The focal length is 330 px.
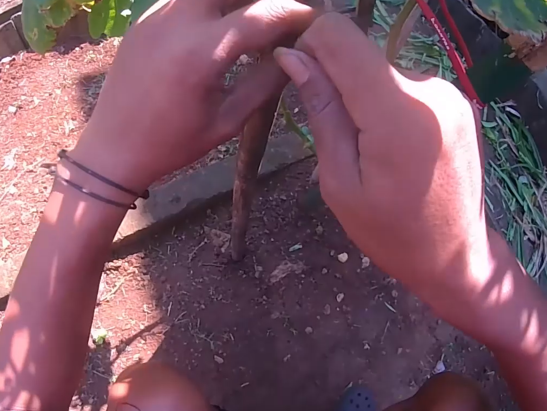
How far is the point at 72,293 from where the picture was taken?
185 millimetres

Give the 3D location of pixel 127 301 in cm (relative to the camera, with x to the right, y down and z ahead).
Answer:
(-31.8, 20.6, 65.5)

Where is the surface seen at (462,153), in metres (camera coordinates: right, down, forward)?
(0.076, -0.023, 0.117)

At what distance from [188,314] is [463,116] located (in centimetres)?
67.6

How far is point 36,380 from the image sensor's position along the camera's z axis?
0.18 m

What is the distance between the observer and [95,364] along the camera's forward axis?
1.894ft

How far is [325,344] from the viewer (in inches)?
28.44

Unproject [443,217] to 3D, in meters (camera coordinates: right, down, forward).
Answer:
(0.069, 0.002, 0.122)

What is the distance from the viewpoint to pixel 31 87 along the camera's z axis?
86.2 centimetres

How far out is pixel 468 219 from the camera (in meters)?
0.13

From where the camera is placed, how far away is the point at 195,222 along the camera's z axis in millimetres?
744

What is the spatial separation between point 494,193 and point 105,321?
4.661ft

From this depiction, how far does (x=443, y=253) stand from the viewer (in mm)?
130

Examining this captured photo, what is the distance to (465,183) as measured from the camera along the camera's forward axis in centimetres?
12.1
